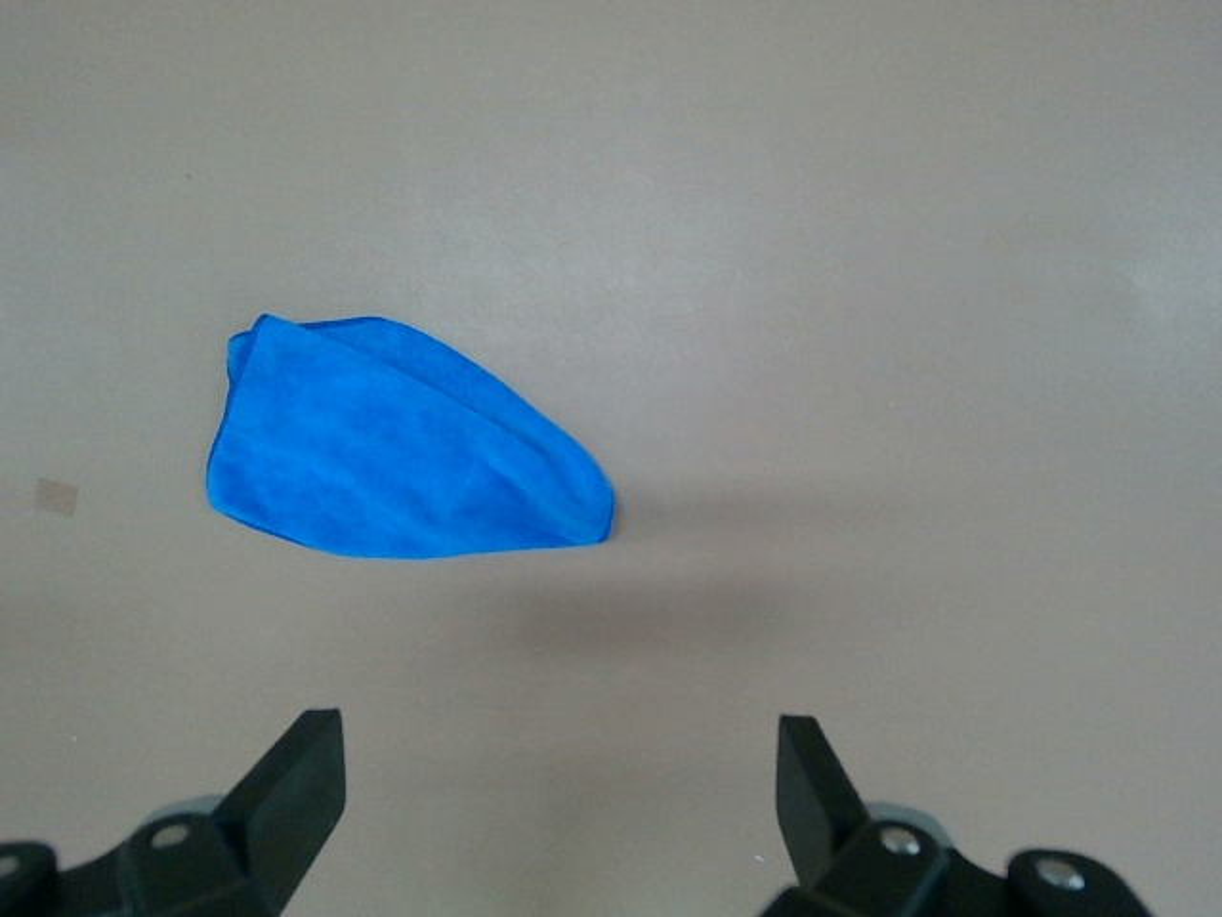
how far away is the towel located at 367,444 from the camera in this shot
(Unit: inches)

21.6 in

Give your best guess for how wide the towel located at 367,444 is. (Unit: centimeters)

17.3 cm

